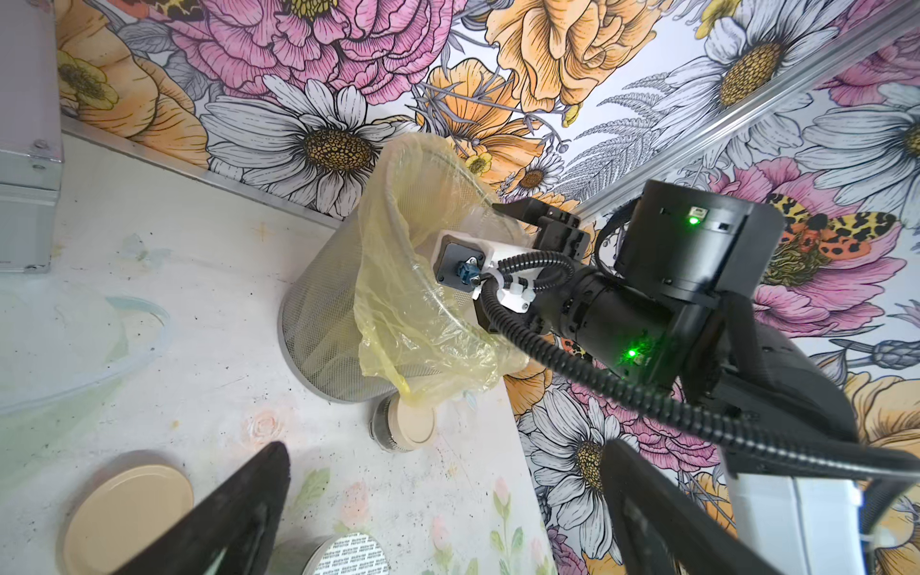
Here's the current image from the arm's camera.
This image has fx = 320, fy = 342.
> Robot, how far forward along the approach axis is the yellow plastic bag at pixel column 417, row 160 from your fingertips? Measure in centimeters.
35.9 centimeters
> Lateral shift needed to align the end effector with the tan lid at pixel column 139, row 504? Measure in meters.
0.265 meters to the left
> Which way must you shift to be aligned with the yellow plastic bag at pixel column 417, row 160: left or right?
Left
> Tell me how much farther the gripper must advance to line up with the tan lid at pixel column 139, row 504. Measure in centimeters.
10.1 centimeters
